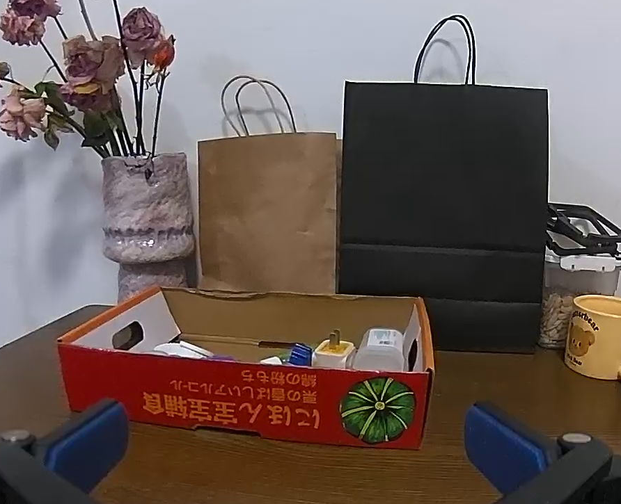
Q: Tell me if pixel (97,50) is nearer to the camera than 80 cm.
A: Yep.
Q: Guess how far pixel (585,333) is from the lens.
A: About 51.6 cm.
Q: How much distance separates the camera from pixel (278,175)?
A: About 68.2 cm.
